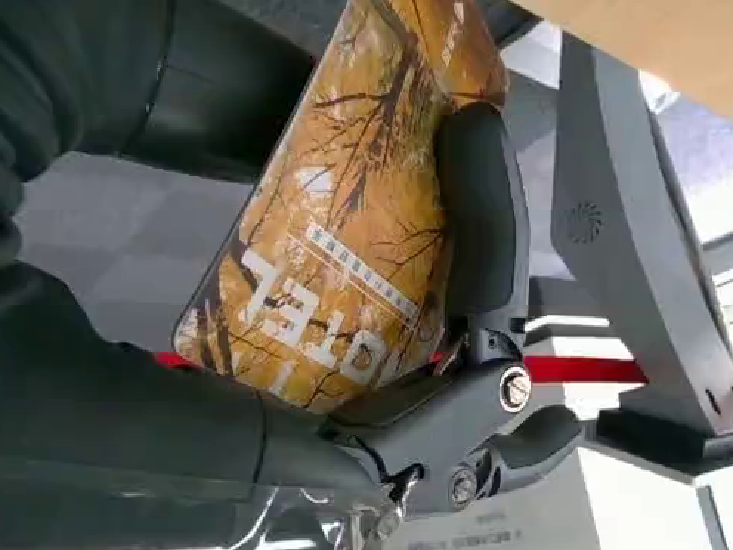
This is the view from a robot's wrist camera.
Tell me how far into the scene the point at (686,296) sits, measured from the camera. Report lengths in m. 1.243 m.
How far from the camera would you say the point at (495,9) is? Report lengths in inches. That's 54.8 in.
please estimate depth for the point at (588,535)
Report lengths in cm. That's 293.7 cm.
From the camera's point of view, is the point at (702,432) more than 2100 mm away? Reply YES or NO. NO
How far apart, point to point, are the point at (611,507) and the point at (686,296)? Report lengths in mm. Approximately 2153 mm.
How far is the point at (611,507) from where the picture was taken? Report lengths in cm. About 301.3 cm from the camera.
